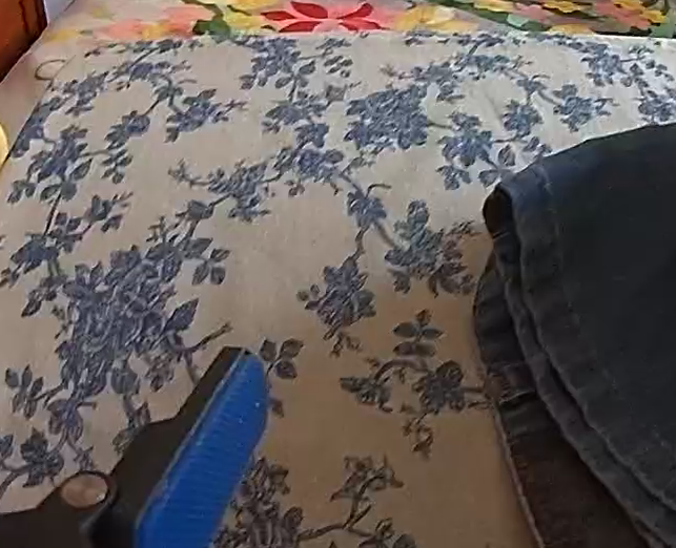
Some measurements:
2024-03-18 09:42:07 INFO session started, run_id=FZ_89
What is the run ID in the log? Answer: FZ_89
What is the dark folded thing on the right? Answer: It is a folded piece of dark blue fabric with stitched seams, likely a garment.
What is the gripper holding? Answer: Nothing, it's empty.
Which one is more in the foreground, the bed seen at (231, 224) or pixel (350, 350)? Answer: pixel (350, 350)
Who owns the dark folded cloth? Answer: Can't tell from the photo.
